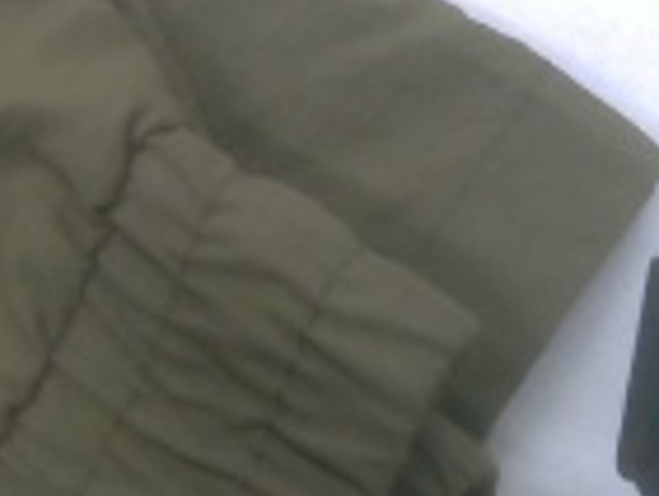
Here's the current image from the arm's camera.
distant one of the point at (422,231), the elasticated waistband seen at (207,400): The point at (422,231)
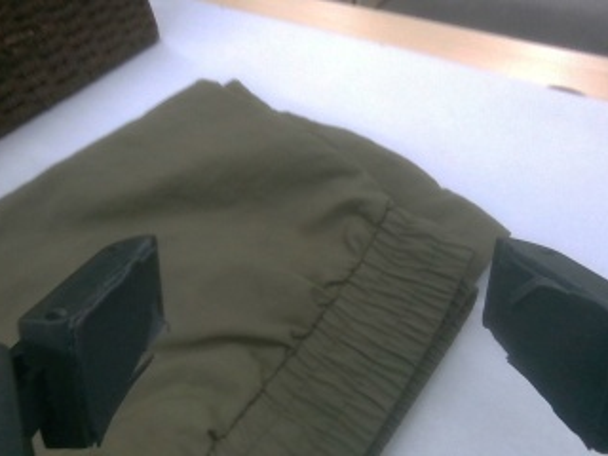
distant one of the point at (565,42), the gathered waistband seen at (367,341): The point at (565,42)
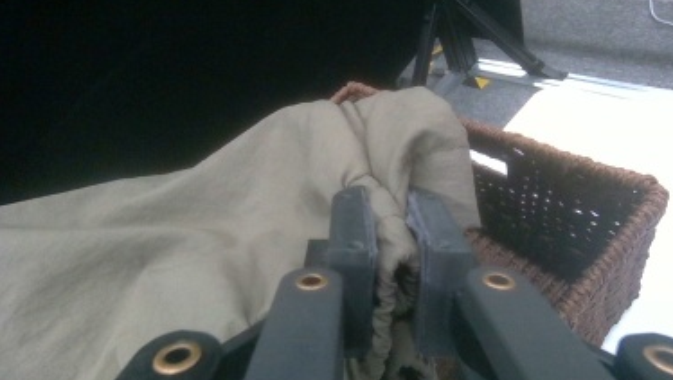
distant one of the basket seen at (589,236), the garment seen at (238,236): The basket
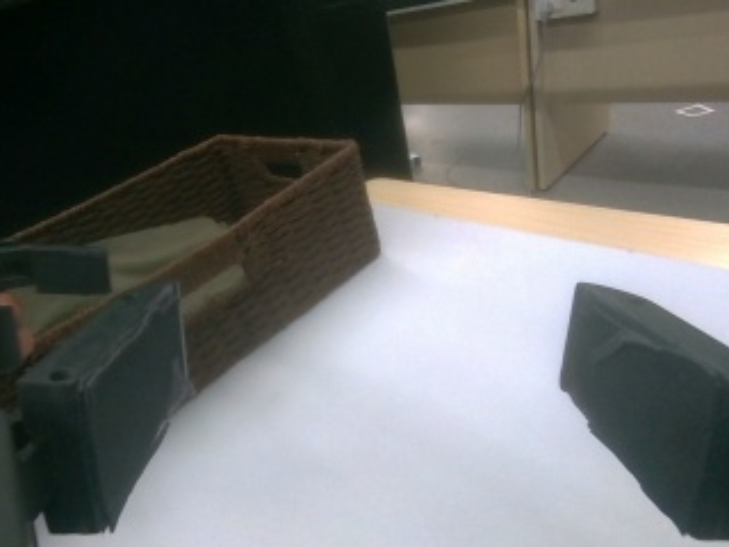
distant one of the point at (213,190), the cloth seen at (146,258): The point at (213,190)
